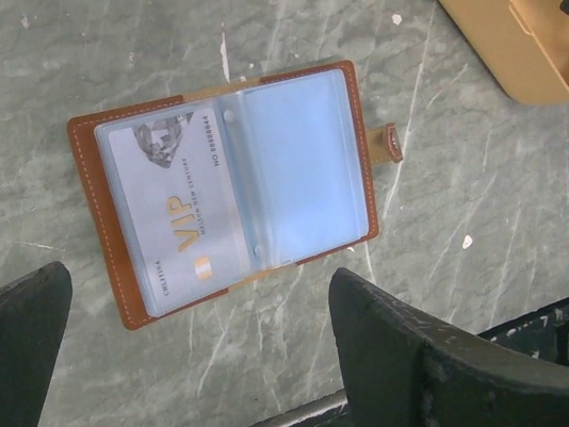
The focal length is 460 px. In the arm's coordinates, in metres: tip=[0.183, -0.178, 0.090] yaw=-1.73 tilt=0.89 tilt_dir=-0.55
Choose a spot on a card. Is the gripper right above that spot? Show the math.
Card: at (182, 210)
Going straight down, the gripper lands at: (137, 242)
Gap right in the image ~ 0.022 m
Gap up in the image ~ 0.015 m
Image right, in the arm's axes = (cos(yaw), sin(yaw)) = (cos(-1.73), sin(-1.73)) = (-0.159, -0.987)
Image up, in the arm's axes = (-sin(yaw), cos(yaw)) = (0.987, -0.159)
Move = gap right * image right + gap up * image up = 0.022 * (-0.159, -0.987) + 0.015 * (0.987, -0.159) = (0.011, -0.024) m
Goal = tip + move = (0.183, -0.178) + (0.011, -0.024) = (0.194, -0.202) m
Distance to move = sqrt(0.011**2 + (-0.024)**2) = 0.026 m
Lined up (within 0.02 m)? 0.026 >= 0.02, so no
